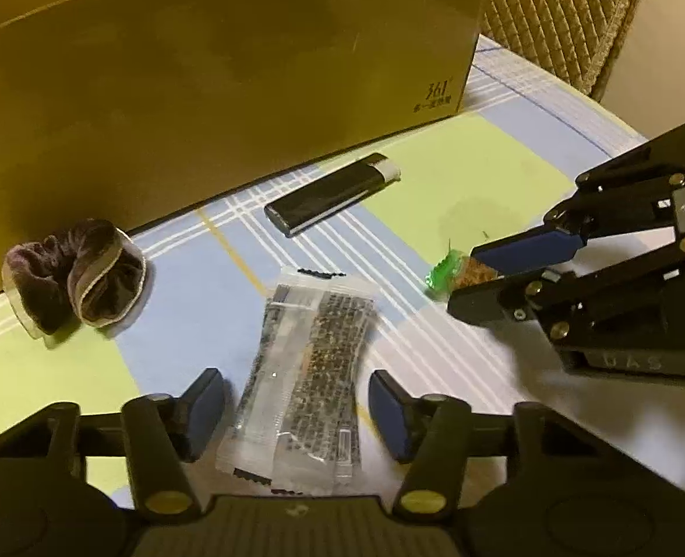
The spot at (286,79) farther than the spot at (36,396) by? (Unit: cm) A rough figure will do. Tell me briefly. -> Close to 4 cm.
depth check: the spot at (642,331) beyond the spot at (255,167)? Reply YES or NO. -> NO
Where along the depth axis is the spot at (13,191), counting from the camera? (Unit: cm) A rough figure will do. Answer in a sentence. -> I'd say 14 cm.
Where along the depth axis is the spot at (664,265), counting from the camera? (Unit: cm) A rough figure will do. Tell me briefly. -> Around 11 cm.
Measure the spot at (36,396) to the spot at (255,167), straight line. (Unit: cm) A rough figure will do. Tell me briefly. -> 16 cm or so.
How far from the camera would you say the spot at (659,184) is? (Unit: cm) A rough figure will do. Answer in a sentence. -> That's 14 cm.
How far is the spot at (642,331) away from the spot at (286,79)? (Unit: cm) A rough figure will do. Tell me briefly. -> Just about 18 cm.
